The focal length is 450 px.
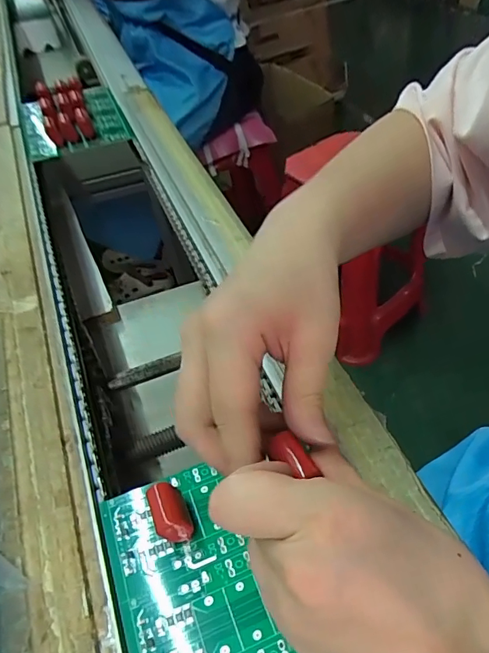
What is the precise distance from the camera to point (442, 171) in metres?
0.33

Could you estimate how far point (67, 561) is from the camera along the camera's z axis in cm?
22.8

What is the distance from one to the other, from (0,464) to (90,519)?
0.07 m

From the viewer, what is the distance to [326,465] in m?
0.20

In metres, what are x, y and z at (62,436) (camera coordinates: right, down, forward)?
(-0.112, 0.073, 0.295)

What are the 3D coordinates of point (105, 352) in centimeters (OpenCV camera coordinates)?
(-15.1, 3.8, 54.2)

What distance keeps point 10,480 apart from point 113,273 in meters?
1.44

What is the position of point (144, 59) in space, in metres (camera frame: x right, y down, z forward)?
(-0.200, -0.552, 1.205)

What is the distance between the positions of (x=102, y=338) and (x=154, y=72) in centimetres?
86.3

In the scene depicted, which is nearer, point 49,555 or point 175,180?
point 49,555

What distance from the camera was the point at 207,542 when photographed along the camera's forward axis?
0.765 feet

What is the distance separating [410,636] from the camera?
12.6 cm

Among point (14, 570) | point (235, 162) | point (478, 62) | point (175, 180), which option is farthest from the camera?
point (235, 162)

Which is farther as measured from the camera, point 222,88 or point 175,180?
point 222,88

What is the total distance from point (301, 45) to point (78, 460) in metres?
2.00

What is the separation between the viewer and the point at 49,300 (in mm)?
407

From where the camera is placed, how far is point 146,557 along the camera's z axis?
23.3 cm

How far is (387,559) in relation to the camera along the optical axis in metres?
0.13

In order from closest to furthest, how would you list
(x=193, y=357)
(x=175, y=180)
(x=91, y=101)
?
(x=193, y=357), (x=175, y=180), (x=91, y=101)

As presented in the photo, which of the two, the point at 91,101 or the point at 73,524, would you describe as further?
the point at 91,101

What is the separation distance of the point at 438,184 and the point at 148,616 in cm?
33.2

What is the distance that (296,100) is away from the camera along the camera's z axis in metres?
1.45

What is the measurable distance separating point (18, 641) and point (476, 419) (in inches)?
45.48
